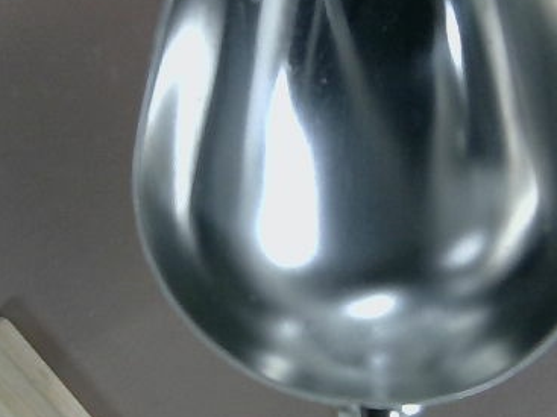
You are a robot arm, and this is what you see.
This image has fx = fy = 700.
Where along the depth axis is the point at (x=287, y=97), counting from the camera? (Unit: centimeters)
It's 13.9 centimeters away.

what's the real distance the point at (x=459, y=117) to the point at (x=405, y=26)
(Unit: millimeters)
Around 21 millimeters, point to point.

